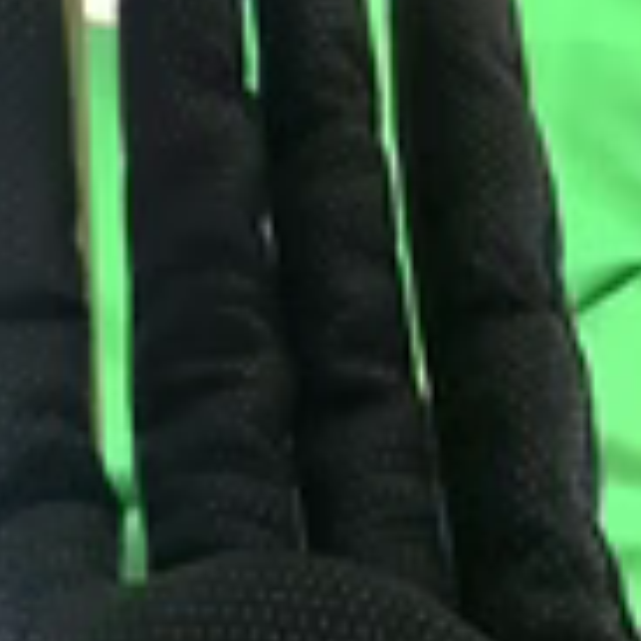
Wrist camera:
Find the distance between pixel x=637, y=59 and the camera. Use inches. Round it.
About 53 in.

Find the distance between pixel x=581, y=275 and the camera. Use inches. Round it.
About 54 in.

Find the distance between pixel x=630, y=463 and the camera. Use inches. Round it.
About 56 in.

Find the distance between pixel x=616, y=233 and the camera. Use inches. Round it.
About 54 in.

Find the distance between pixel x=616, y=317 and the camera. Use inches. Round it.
About 55 in.

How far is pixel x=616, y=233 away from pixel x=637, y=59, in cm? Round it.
Around 17 cm, point to point.

